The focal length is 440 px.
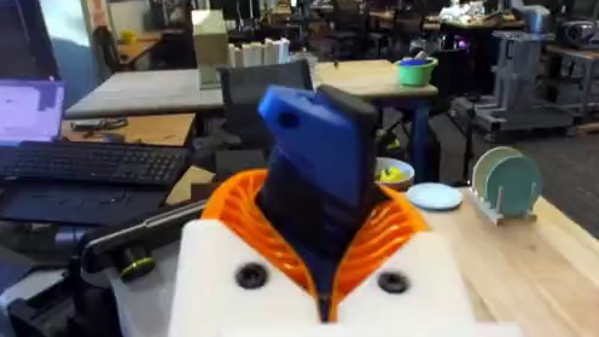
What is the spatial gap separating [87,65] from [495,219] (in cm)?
276.3

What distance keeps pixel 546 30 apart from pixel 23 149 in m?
4.025

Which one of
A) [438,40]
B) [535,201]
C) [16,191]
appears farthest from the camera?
[438,40]

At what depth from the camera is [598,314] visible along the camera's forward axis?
596 millimetres

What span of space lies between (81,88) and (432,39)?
3644 millimetres

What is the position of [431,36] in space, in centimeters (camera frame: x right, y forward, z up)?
(150.2, 492.3, 149.8)

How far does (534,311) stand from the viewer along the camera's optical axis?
611 mm

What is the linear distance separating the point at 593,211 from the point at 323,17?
3.937m

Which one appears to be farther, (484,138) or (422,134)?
(484,138)

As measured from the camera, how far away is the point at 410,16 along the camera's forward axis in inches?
203.02

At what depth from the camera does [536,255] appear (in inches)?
28.67

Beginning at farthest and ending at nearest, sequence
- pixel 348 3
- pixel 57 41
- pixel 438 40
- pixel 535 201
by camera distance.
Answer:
1. pixel 348 3
2. pixel 438 40
3. pixel 57 41
4. pixel 535 201

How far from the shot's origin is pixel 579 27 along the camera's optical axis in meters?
3.744

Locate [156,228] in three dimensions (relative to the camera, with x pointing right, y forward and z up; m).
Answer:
(-0.084, 0.264, -0.035)

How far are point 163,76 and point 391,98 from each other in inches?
57.39

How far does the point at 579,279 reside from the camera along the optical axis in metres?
0.666

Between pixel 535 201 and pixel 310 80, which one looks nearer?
pixel 535 201

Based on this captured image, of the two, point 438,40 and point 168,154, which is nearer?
point 168,154

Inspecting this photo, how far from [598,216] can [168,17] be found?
4.733 meters

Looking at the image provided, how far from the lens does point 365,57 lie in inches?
207.25

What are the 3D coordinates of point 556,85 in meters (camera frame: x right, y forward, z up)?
(2.514, 4.203, 0.818)

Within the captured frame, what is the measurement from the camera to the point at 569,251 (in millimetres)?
734

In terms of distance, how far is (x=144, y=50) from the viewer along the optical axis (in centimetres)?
418.5
